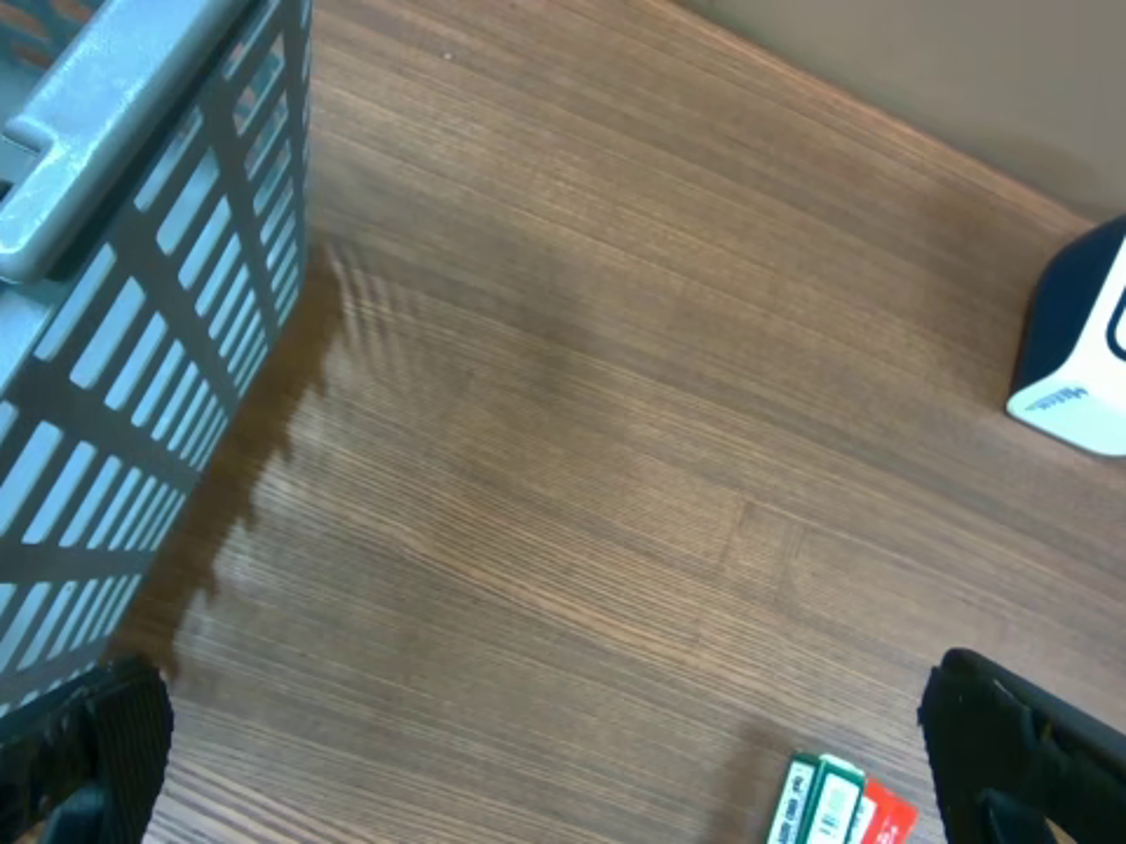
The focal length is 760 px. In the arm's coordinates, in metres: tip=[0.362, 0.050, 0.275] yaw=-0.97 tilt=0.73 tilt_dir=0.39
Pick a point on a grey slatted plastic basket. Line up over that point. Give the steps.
Grey slatted plastic basket: at (155, 165)
Spot straight below the gripper: (436, 638)
Error right in the picture ≈ -0.068 m
Error up in the picture ≈ 0.093 m
Picture right, in the arm's axes = (cos(yaw), sin(yaw)) = (cos(-0.97), sin(-0.97)) = (0.565, -0.825)
Picture up, in the arm's axes = (-sin(yaw), cos(yaw)) = (0.825, 0.565)
Move = error right × picture right + error up × picture up = -0.068 × (0.565, -0.825) + 0.093 × (0.825, 0.565) = (0.038, 0.109) m
Target = tip + move = (0.362, 0.050) + (0.038, 0.109) = (0.400, 0.159) m
Length of the move = √(0.038² + 0.109²) = 0.115 m
Lined up before the move (within 0.02 m)? 0.115 ≥ 0.02, so no
